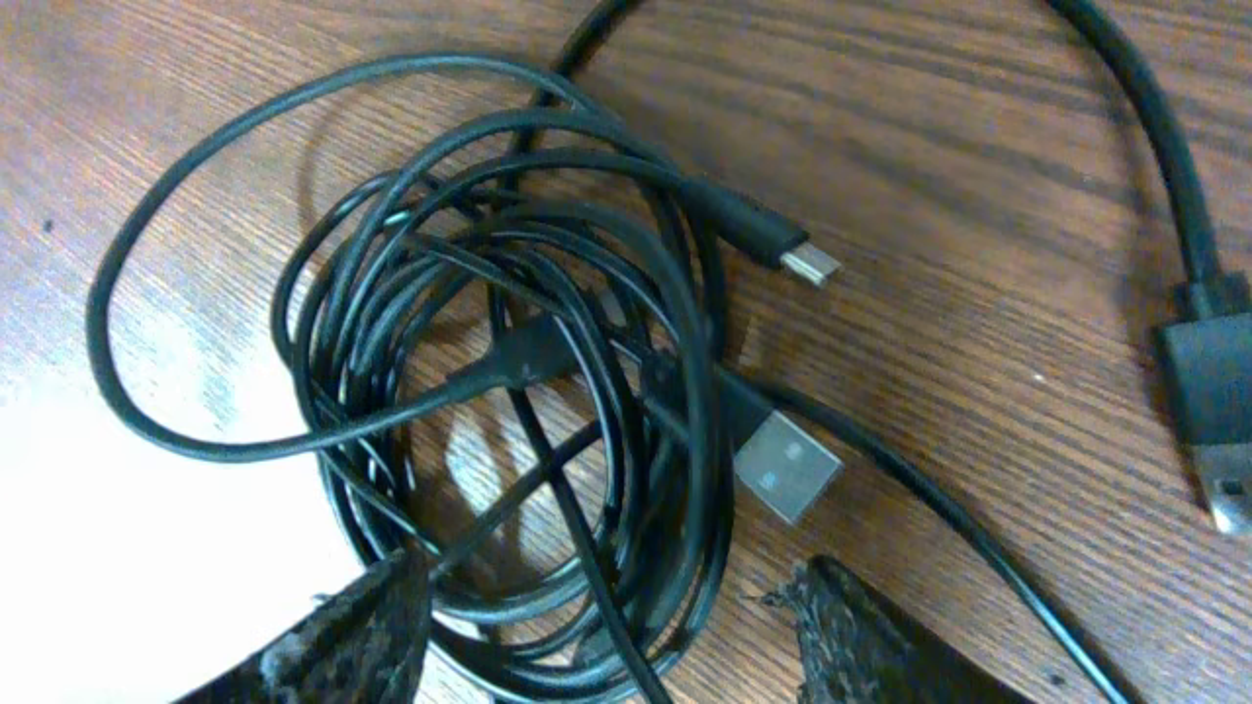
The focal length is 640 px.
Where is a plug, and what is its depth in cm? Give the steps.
Position in the image: (1202, 343)
Endpoints: (1204, 282), (1204, 493)
Span in pixels = 493 - 282 = 211 px
Actual span ≈ 3.0 cm
Depth = focal length × actual span / span in pixels = 640 × 3.0 / 211 = 9.1 cm
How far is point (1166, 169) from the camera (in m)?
0.091
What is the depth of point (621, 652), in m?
0.098
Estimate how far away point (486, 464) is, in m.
0.142
